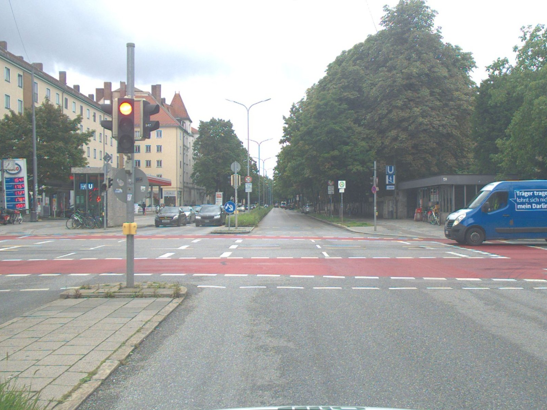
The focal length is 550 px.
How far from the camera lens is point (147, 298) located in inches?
342

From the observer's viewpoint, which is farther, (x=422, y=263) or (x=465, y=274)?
(x=422, y=263)

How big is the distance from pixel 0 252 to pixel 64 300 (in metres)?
11.6

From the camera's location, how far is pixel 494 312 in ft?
26.2

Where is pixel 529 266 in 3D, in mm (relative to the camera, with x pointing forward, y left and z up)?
(13445, -6329, -1457)

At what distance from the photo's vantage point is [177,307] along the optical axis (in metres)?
8.01

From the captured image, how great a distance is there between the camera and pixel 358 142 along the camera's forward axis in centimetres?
4691

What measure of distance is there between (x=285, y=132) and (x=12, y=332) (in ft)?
219

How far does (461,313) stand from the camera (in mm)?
7874

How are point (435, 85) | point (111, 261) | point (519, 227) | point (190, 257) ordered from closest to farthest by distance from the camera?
1. point (111, 261)
2. point (190, 257)
3. point (519, 227)
4. point (435, 85)

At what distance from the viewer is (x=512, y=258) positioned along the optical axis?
50.4 feet

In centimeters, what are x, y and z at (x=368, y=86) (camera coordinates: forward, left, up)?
(4951, -853, 1023)

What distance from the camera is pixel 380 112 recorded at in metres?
46.3

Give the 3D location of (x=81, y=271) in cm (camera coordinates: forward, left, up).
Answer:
(1310, 448, -148)

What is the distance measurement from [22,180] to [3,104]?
18.3 m

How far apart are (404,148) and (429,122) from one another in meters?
2.95

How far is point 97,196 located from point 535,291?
31574 millimetres

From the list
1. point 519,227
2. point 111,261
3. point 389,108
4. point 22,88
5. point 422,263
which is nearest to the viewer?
point 422,263

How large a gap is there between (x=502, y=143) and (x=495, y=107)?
22.0 ft

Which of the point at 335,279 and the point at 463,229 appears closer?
the point at 335,279

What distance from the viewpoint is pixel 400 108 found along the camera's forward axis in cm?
4614

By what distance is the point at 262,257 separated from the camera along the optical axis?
1604 centimetres
